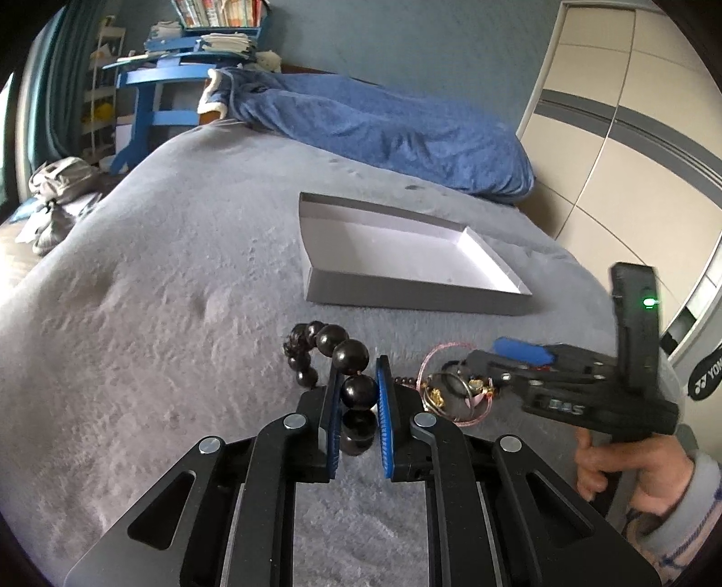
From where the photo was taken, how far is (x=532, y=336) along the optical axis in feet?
1.03

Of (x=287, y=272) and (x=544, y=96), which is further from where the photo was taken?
(x=544, y=96)

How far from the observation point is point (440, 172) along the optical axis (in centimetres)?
97.7

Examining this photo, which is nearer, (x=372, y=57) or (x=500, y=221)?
(x=500, y=221)

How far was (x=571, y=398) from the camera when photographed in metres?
0.12

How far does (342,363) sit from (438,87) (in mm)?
1992

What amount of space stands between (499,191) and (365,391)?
1133 mm

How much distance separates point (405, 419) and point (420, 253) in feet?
1.09

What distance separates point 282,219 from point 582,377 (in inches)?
14.51

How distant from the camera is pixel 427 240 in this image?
0.43 meters

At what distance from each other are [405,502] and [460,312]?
220 millimetres

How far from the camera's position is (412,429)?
7.4 centimetres

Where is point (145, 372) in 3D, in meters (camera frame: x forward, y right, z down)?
(0.141, -0.144, 0.052)

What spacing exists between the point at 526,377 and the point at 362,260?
0.23 metres

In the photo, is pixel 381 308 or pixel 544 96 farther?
pixel 544 96

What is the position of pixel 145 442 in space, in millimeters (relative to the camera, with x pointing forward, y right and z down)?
(107, -123, 84)

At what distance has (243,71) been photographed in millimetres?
799

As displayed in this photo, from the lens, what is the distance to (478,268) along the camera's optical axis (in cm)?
41.6

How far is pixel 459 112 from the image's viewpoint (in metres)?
1.06

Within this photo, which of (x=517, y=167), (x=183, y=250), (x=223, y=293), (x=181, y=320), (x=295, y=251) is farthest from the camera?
(x=517, y=167)

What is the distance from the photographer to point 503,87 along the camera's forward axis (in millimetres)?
1428

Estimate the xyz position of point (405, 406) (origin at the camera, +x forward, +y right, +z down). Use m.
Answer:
(0.088, 0.015, 0.038)

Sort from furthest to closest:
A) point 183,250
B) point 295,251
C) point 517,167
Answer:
point 517,167
point 295,251
point 183,250
